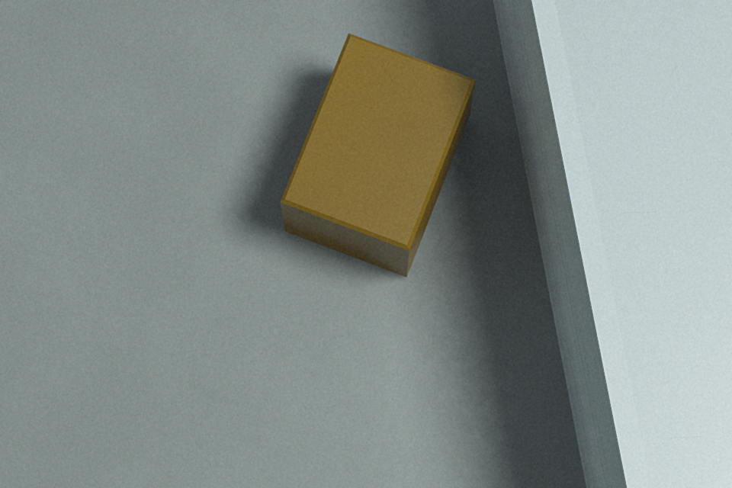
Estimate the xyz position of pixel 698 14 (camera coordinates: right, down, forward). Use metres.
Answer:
(0.086, -0.059, 0.573)

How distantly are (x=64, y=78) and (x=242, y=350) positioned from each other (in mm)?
85

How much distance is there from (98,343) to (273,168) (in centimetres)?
6.3

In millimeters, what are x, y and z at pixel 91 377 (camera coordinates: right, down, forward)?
(-69, 33, 557)

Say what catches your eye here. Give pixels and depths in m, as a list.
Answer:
- block (377, 155): 0.533 m

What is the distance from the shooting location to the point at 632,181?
1.851ft

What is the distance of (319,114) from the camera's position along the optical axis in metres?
0.535

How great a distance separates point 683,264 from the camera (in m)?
0.560

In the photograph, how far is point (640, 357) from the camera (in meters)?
0.555

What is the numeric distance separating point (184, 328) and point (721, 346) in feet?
0.443

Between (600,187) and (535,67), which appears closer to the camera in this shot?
(535,67)

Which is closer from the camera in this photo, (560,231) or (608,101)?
(560,231)

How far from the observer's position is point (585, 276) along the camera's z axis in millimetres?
486

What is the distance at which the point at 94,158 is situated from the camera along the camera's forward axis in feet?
1.865

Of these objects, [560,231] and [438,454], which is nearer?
[560,231]

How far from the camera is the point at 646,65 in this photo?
571 mm

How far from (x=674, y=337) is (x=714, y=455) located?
31mm

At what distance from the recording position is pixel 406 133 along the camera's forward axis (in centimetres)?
53.4
